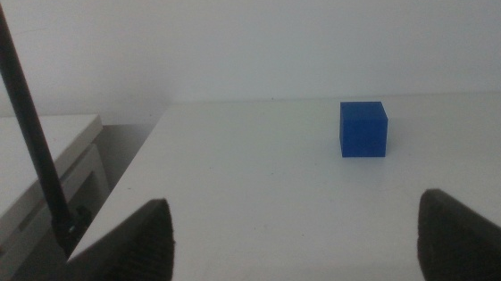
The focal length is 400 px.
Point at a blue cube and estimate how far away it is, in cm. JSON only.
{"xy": [363, 128], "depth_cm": 46.4}
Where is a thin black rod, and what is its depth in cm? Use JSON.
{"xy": [33, 129], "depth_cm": 43.9}
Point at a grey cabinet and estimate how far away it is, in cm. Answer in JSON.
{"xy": [75, 180], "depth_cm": 58.1}
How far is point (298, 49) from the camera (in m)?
0.611
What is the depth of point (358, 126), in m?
0.464
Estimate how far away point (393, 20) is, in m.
0.585
